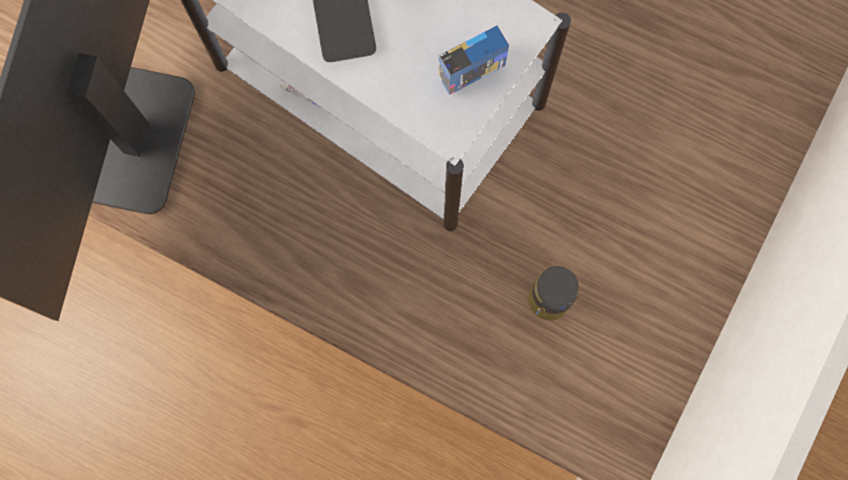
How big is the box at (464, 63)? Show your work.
Physical span ~ 9.4 cm
Endpoints: (439, 77), (507, 42)
Span in pixels = sqrt((507 - 439)**2 + (77 - 42)**2) = 76 px
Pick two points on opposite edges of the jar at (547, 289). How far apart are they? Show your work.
Physical span ~ 5.8 cm
Endpoints: (534, 283), (572, 302)
Span in pixels = sqrt((572 - 534)**2 + (302 - 283)**2) = 42 px
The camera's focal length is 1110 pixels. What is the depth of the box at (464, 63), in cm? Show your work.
Distance from the camera = focal length * physical span / span in pixels = 1110 * 9.4 / 76 = 137.3 cm
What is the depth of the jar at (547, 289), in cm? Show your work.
Distance from the camera = focal length * physical span / span in pixels = 1110 * 5.8 / 42 = 153.3 cm
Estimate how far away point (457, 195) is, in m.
1.459
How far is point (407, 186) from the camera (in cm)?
167.0
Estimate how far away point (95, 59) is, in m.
1.425
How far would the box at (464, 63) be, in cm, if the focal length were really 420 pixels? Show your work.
Distance from the camera = focal length * physical span / span in pixels = 420 * 9.4 / 76 = 51.9 cm
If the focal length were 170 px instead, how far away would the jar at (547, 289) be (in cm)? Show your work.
Distance from the camera = focal length * physical span / span in pixels = 170 * 5.8 / 42 = 23.5 cm
